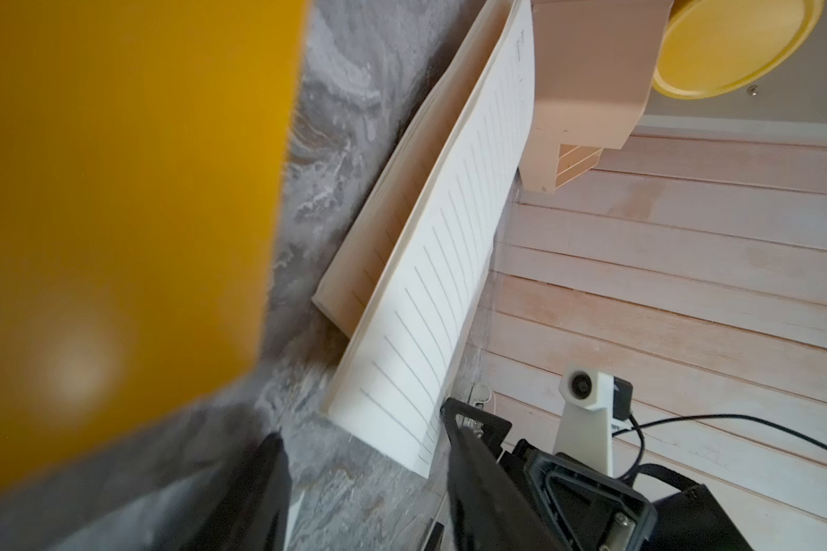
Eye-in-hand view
Lining up the fingers on the notebook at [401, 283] means moving them 1.0cm to the right and 2.8cm up.
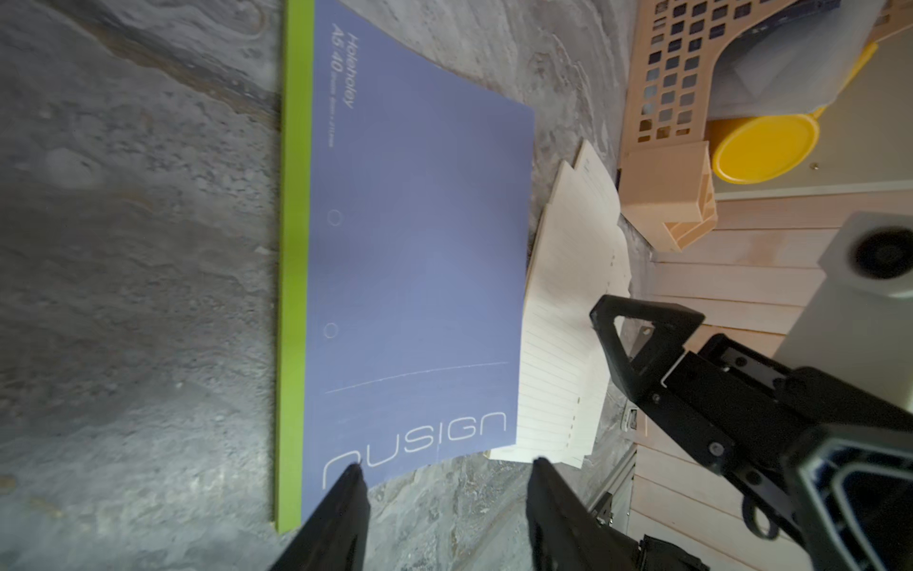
Lining up the fingers on the notebook at [407, 149] means moving them 2.1cm to the left and 7.5cm up.
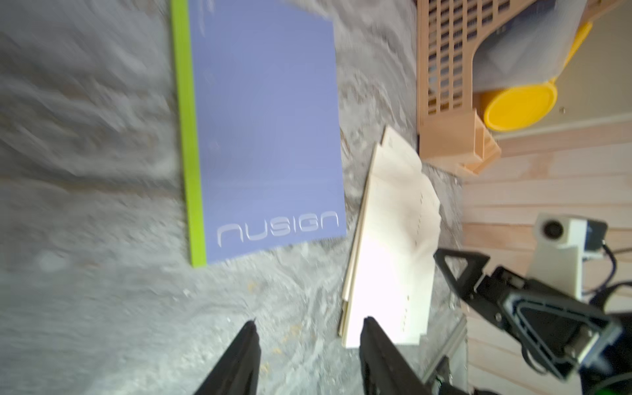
Lining up the fingers on the notebook at [257, 88] means moving them 4.6cm to the left and 8.4cm up.
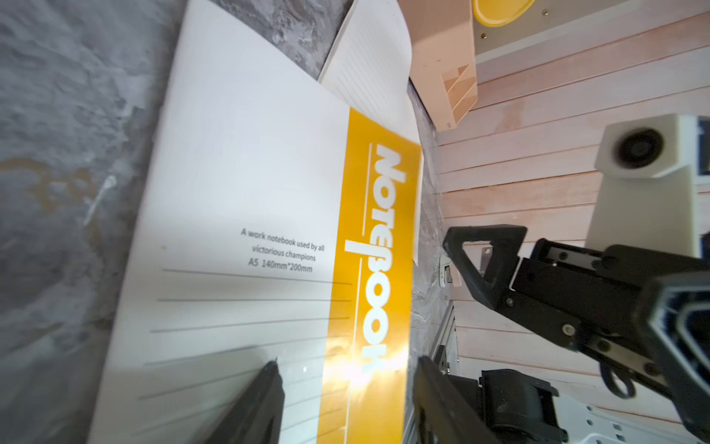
Lining up the fingers on the notebook at [270, 267] means moving them 3.2cm to the left and 2.8cm up.
